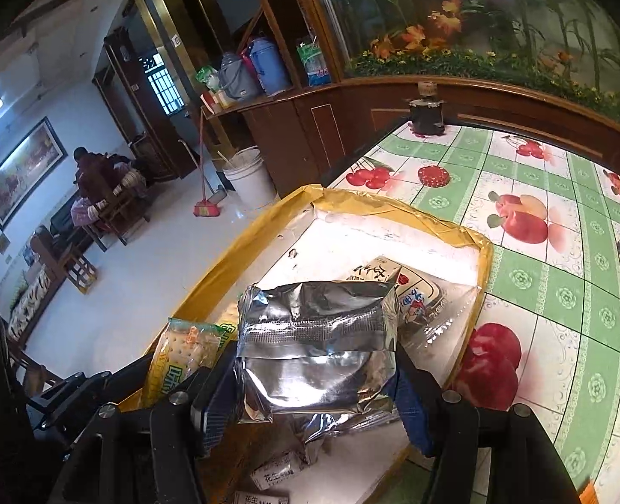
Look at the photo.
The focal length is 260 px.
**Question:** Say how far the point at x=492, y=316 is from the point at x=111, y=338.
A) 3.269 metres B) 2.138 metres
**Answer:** B) 2.138 metres

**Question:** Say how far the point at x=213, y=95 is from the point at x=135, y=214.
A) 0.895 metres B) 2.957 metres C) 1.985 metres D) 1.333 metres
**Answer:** C) 1.985 metres

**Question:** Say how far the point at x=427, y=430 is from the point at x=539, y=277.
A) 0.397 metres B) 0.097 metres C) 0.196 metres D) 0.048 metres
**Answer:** C) 0.196 metres

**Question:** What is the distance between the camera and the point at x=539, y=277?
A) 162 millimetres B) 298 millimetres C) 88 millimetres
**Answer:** A) 162 millimetres

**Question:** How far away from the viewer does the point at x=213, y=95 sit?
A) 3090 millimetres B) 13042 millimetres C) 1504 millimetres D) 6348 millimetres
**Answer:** C) 1504 millimetres

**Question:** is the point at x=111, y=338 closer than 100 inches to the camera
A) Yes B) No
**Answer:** A) Yes

